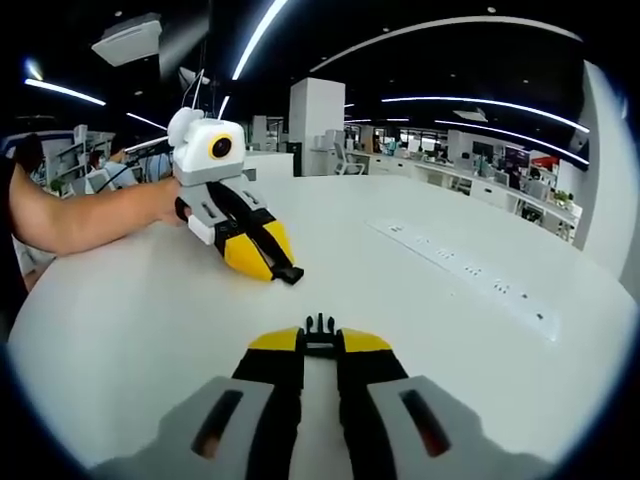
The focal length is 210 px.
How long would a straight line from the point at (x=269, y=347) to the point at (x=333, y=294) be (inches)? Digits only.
3.4

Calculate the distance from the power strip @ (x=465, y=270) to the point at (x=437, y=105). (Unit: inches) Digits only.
215.7

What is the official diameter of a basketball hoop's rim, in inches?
18 inches

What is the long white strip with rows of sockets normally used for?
Powering several electrical devices

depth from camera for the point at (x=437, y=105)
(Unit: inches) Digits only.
146.5

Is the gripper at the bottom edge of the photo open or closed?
Closed

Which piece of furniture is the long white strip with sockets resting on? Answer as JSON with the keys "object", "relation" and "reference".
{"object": "long white strip with sockets", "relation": "on", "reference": "white table"}

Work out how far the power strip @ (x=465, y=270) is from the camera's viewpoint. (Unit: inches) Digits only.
7.5

